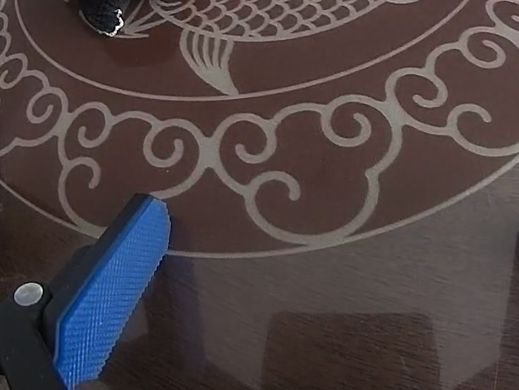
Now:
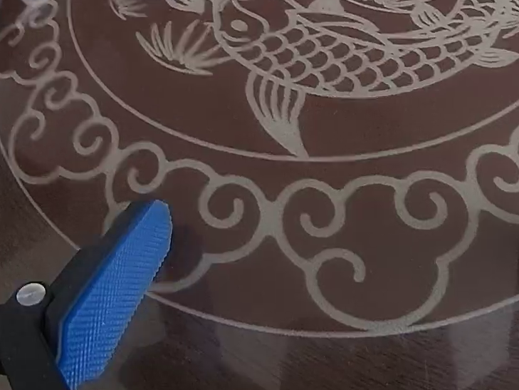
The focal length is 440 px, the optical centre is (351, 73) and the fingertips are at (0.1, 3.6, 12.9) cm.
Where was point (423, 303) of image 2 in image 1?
[357, 214]
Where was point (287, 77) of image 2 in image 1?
[216, 30]
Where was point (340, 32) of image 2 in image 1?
out of view
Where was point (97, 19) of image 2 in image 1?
[42, 5]
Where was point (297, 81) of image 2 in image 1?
[226, 32]
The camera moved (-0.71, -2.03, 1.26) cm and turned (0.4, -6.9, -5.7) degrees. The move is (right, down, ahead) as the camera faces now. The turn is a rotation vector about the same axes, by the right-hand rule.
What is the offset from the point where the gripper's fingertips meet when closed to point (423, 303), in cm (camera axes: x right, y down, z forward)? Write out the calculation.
In image 1: (357, 214)
Lens distortion: too large to triangulate
Depth by eye ≈ 10.4 cm
Right of the camera ≈ 1.9 cm
Down from the camera ≈ 6.1 cm
From the fingertips = (right, down, depth) - fingertips = (1.9, 6.1, 10.4) - (0.1, 3.6, 12.9) = (1.8, 2.5, -2.5) cm
Would the fingertips close on that exact spot? maybe
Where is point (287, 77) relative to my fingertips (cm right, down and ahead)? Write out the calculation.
In image 1: (216, 30)
Lens distortion: small
With the camera's turn undone = (216, 30) rotated by (-0.4, 6.9, 5.7) degrees = (277, 24)
Disparity in y = 24 - 77 = -53 px
Pixels from centre = 24 - 73 = -49 px
Depth = (focal length × move down - pixels from centre × move ahead) / disparity = (440 × (-2.03) - (-49) × 1.26) / (-53) = (-893.2 - (-61.74)) / (-53) = -831.46 / (-53) = 15.7 cm
Right of the camera = (x - centre x) × depth / focal length = (287 - 351) × 15.7 / 440 = -2.3 cm
Down from the camera = (y - centre y) × depth / focal length = (77 - 73) × 15.7 / 440 = 0.1 cm
From the fingertips = (right, down, depth) - fingertips = (-2.3, 0.1, 15.7) - (0.1, 3.6, 12.9) = (-2.4, -3.5, 2.8) cm
Would the fingertips close on that exact spot? no
